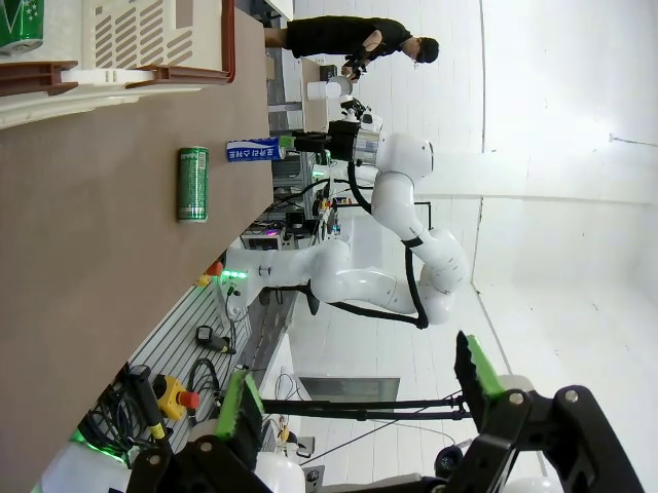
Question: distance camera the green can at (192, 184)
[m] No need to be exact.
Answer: 0.61

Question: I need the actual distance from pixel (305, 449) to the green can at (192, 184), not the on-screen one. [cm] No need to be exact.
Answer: 137

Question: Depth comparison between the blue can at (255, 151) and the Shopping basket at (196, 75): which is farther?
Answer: blue can

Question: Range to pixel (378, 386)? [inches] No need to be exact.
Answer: 48

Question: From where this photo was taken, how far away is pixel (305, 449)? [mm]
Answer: 1528

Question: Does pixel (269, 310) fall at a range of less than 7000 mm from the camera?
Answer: Yep

